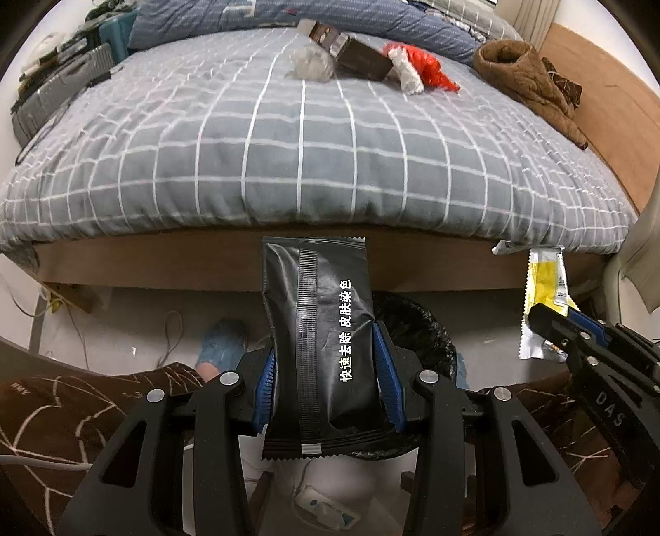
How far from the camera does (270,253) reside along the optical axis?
0.402ft

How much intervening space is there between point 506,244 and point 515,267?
140mm

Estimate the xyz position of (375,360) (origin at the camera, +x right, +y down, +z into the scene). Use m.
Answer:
(0.020, 0.038, 0.102)

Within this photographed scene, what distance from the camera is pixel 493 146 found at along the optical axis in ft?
0.784

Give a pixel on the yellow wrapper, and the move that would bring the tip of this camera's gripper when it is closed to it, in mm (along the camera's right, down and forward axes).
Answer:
(545, 284), offset (147, -26, -6)

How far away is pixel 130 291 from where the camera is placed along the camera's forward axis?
619 mm

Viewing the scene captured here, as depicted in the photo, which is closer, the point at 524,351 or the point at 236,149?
the point at 524,351

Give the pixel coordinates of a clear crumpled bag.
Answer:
[309, 61]

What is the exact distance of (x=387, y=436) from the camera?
0.089 meters

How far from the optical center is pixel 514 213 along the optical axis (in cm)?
23.9

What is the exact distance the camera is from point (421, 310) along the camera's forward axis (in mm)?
412

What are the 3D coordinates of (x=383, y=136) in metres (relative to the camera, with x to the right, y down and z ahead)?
(0.053, -0.128, 0.213)

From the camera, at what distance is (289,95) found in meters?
0.235

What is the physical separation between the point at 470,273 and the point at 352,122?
313 millimetres

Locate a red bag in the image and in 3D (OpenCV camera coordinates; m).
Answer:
[429, 66], at (0.159, -0.321, 0.276)

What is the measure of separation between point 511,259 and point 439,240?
0.174m

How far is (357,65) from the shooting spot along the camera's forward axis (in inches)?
10.77

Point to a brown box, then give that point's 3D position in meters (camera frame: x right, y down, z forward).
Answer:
[363,59], at (0.051, -0.300, 0.264)

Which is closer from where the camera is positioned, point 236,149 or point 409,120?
point 236,149

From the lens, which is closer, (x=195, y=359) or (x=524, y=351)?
(x=524, y=351)

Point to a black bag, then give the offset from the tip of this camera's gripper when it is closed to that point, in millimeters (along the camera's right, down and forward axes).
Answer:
(416, 326), offset (161, 64, 301)

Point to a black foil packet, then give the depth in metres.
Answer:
[321,313], 0.111 metres

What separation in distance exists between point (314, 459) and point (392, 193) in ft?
1.987
